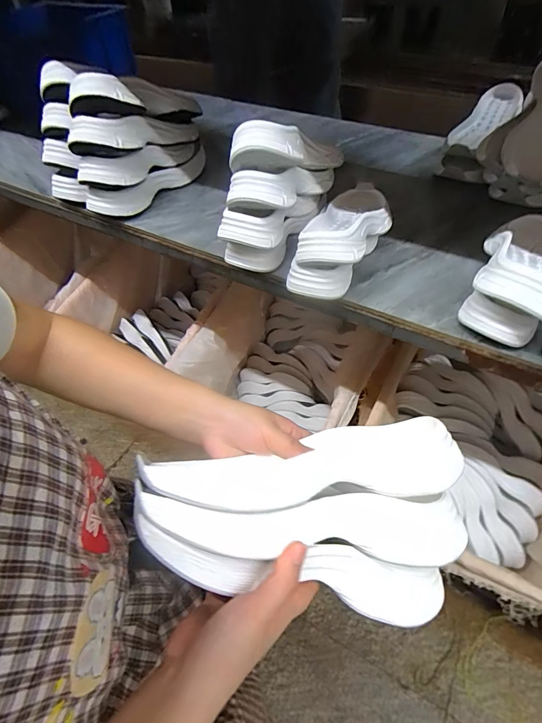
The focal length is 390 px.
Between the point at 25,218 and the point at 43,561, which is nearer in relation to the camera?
the point at 43,561

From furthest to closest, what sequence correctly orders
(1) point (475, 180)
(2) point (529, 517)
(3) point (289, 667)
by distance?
1. (3) point (289, 667)
2. (2) point (529, 517)
3. (1) point (475, 180)

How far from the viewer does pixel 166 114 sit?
713 mm

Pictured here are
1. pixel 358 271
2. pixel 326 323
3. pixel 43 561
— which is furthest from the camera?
pixel 326 323

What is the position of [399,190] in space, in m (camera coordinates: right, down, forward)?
(0.269, -0.359, 0.813)

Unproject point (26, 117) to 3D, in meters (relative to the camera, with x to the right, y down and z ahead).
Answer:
(-0.691, -0.691, 1.095)

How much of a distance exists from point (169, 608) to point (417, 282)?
21.13 inches

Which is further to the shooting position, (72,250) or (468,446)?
(72,250)

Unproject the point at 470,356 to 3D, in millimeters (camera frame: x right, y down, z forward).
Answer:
(273, -7, 530)

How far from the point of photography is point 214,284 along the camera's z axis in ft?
5.101

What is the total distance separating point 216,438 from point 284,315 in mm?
1115

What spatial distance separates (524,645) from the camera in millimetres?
1079

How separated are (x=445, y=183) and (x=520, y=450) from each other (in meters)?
0.741

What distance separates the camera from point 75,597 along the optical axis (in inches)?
8.81

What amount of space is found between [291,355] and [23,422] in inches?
45.84

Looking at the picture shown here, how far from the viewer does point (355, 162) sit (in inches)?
34.76

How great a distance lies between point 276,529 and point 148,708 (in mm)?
131

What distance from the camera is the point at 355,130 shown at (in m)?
1.008

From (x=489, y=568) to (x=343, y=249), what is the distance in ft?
2.229

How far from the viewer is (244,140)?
0.487 metres

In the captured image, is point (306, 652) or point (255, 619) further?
point (306, 652)

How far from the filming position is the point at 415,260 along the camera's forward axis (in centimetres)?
63.5

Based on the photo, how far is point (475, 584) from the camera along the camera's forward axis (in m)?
0.771
